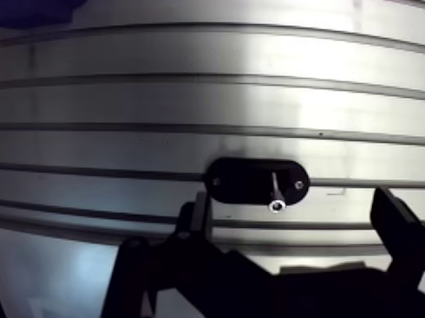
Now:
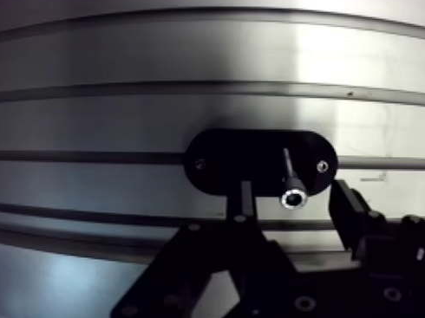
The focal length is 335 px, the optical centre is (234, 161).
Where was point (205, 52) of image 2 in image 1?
[222, 105]
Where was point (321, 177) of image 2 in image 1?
[297, 192]
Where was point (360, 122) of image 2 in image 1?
[327, 154]
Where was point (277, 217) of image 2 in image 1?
[267, 218]
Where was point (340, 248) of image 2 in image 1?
[313, 242]
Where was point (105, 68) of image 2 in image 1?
[150, 112]
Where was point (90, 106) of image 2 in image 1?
[138, 138]
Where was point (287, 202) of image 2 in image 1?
[273, 208]
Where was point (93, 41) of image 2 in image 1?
[141, 92]
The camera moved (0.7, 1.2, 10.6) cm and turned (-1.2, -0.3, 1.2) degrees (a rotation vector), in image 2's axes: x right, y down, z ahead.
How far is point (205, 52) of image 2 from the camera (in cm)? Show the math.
In image 1: (222, 105)
Lens distortion: too large to triangulate
Depth by eye ≈ 21.0 cm
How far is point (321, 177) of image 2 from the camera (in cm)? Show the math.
In image 1: (297, 192)
Lens distortion: small
With the camera's turn undone = (297, 192) rotated by (1.2, 0.3, -1.2) degrees = (299, 184)
Shift in x = 299 − 321 = -22 px
Pixels from centre = 299 − 234 = 65 px
Depth = (focal length × move right − pixels from centre × move ahead) ÷ shift = (335 × 0.7 − 65 × 10.6) ÷ (-22) = (234.5 − 689) ÷ (-22) = -454.5 ÷ (-22) = 20.7 cm
